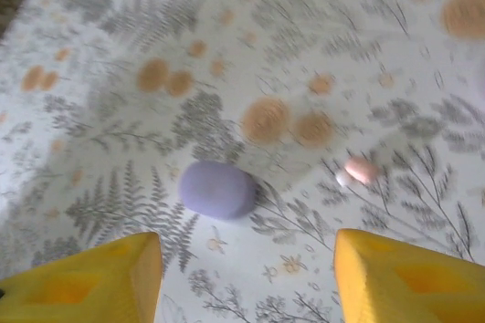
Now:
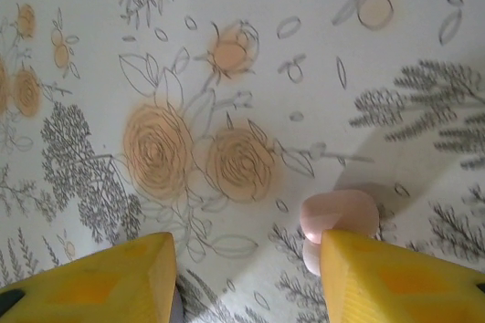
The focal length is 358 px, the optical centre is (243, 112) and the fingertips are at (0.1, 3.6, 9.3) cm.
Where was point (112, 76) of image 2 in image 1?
[249, 83]
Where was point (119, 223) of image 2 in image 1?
[223, 156]
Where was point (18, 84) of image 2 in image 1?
[174, 78]
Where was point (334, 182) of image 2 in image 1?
[356, 140]
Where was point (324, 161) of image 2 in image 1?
[353, 132]
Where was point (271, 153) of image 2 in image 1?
[329, 126]
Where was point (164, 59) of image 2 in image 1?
[284, 81]
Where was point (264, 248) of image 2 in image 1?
[313, 168]
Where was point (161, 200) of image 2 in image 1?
[258, 145]
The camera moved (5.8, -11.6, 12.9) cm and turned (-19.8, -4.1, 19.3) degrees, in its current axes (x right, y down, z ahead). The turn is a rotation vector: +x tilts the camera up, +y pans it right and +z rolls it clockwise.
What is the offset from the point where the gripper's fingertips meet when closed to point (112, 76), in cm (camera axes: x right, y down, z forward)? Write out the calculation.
Match in image 1: (249, 83)
Lens distortion: small
Without the rotation = (249, 83) rotated by (19.8, 4.1, -19.3) degrees = (243, -53)
Disparity in x = 243 - 112 = 131 px
Pixels from centre = 243 - 243 = 0 px
Depth = (focal length * move right - pixels from centre * move ahead) / disparity = (358 * 5.8 - 0 * 12.9) / 131 = (2076.4 - 0) / 131 = 2076.4 / 131 = 15.9 cm
Right of the camera = (x - centre x) * depth / focal length = (112 - 243) * 15.9 / 358 = -5.8 cm
Down from the camera = (y - centre y) * depth / focal length = (76 - 112) * 15.9 / 358 = -1.6 cm
From the fingertips = (right, down, depth) - fingertips = (-5.8, -1.6, 15.9) - (0.1, 3.6, 9.3) = (-5.9, -5.2, 6.6) cm
Would the fingertips close on that exact spot? no
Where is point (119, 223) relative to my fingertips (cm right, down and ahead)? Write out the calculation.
Match in image 1: (223, 156)
Lens distortion: small
Without the rotation = (223, 156) rotated by (19.8, 4.1, -19.3) degrees = (243, 33)
Disparity in y = 33 - 223 = -190 px
Pixels from centre = 33 - 112 = -79 px
Depth = (focal length * move down - pixels from centre * move ahead) / disparity = (358 * (-11.6) - (-79) * 12.9) / (-190) = (-4152.8 - (-1019.1)) / (-190) = -3133.7 / (-190) = 16.5 cm
Right of the camera = (x - centre x) * depth / focal length = (119 - 243) * 16.5 / 358 = -5.7 cm
Down from the camera = (y - centre y) * depth / focal length = (223 - 112) * 16.5 / 358 = 5.1 cm
From the fingertips = (right, down, depth) - fingertips = (-5.7, 5.1, 16.5) - (0.1, 3.6, 9.3) = (-5.8, 1.5, 7.2) cm
Would the fingertips close on that exact spot? no
